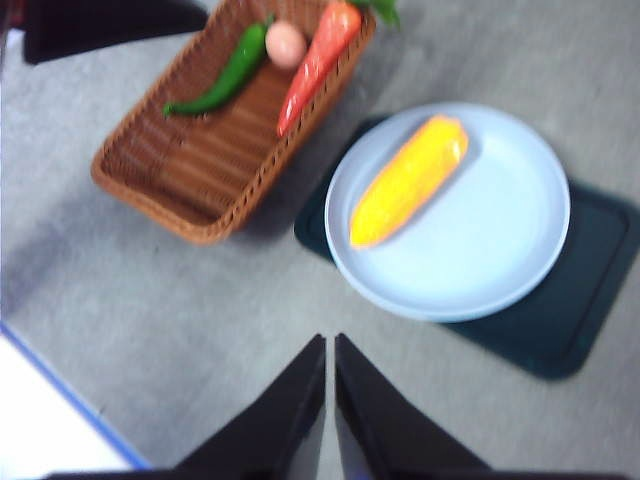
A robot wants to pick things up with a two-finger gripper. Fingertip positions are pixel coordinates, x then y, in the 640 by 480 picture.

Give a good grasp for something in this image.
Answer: [[379, 164], [444, 209]]

